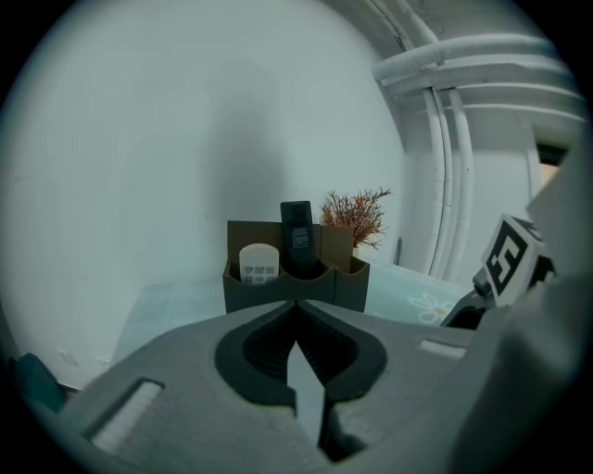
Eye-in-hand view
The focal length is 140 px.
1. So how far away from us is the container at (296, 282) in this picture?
roughly 7.5 inches
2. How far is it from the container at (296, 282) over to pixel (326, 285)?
roughly 2.0 inches
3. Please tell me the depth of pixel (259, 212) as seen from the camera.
roughly 15.2 inches
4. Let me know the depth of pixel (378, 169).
roughly 27.1 inches
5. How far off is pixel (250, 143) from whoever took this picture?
roughly 13.2 inches
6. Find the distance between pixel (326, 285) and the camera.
roughly 8.2 inches
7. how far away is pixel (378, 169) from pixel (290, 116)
roughly 22.8 inches
